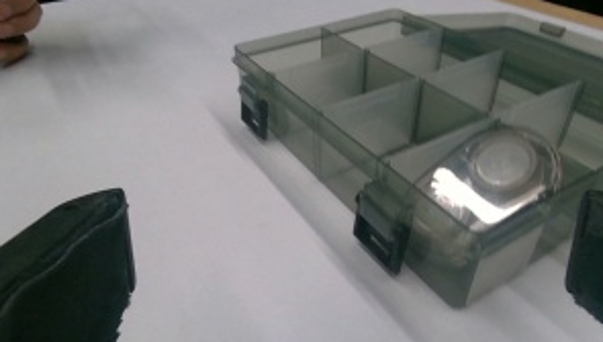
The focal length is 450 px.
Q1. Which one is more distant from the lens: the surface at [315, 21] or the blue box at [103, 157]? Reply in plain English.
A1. This photo doesn't show any blue box.

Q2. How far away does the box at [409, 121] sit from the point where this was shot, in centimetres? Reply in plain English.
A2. The box at [409, 121] sits about 24.1 cm away.

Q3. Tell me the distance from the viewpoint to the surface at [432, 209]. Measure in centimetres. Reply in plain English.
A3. The surface at [432, 209] sits about 14.9 cm away.

